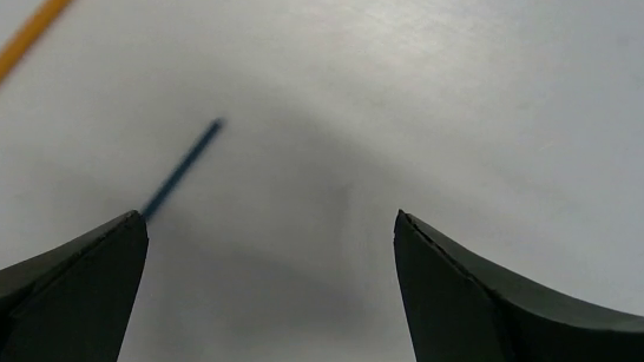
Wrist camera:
> The thin orange chopstick at column 10, row 54 sideways from the fingers: how far in inches? Use signs: + is left.
4.2
> How much more must the gripper move forward for its fingers to be level with the thin orange chopstick at column 10, row 54 in inches?
2.8
